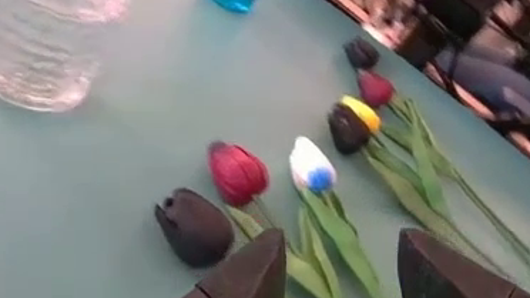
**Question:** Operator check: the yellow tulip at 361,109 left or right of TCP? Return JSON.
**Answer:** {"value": "right"}

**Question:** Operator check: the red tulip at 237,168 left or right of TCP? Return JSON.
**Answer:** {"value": "left"}

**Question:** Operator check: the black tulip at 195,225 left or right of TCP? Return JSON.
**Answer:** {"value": "left"}

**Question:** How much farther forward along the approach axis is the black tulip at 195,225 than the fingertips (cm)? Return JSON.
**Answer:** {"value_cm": 12.6}

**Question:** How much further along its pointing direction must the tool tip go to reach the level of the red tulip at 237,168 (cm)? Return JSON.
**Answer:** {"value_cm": 18.4}

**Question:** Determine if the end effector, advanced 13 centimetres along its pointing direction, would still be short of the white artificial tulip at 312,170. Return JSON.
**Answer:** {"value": true}

